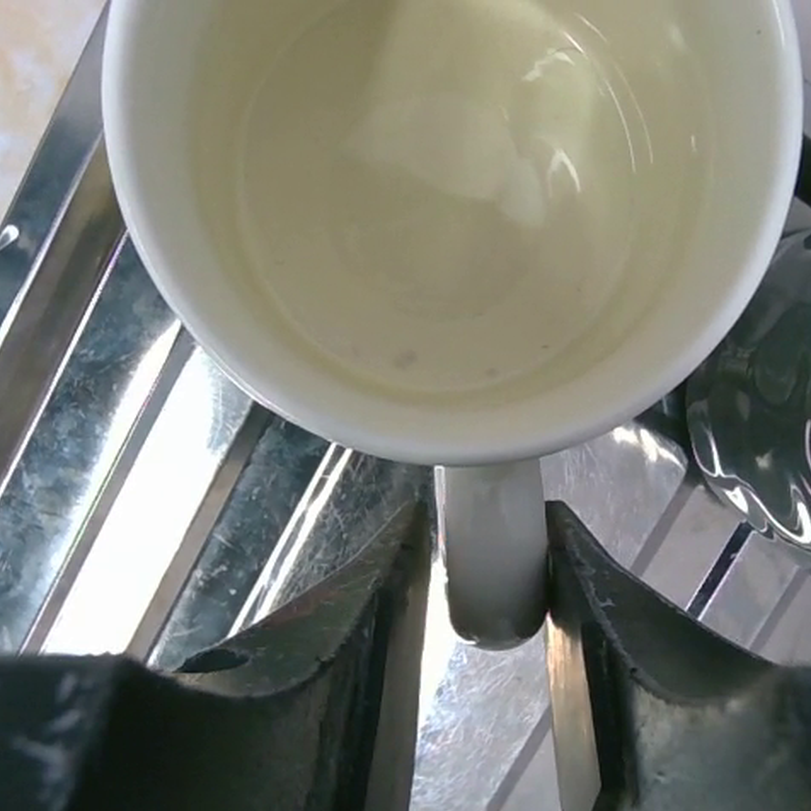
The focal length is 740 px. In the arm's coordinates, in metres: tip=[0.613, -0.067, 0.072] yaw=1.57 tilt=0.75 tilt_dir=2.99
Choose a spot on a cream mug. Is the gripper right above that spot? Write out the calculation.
Cream mug: pixel (457, 188)
Going straight down, the gripper lands at: (485, 515)
Error right in the image: about -0.007 m
Error up in the image: about 0.063 m
Image right, in the arm's axes = (cos(yaw), sin(yaw)) = (cos(1.57), sin(1.57)) = (0.001, 1.000)
Image up, in the arm's axes = (-sin(yaw), cos(yaw)) = (-1.000, 0.001)
Move = error right * image right + error up * image up = -0.007 * (0.001, 1.000) + 0.063 * (-1.000, 0.001) = (-0.063, -0.007) m
Goal = tip + move = (0.613, -0.067) + (-0.063, -0.007) = (0.550, -0.074) m
Length of the move = sqrt((-0.063)^2 + (-0.007)^2) = 0.063 m
Lined up (within 0.02 m)? 0.063 >= 0.02, so no
